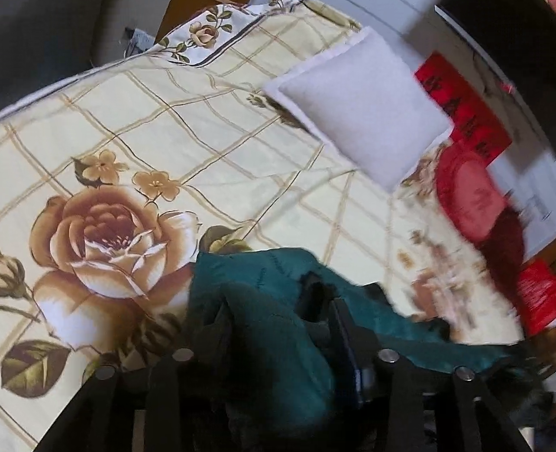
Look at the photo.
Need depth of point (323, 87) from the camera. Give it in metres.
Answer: 0.521
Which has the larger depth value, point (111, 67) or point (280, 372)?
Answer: point (111, 67)
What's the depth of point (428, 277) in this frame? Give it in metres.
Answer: 0.447
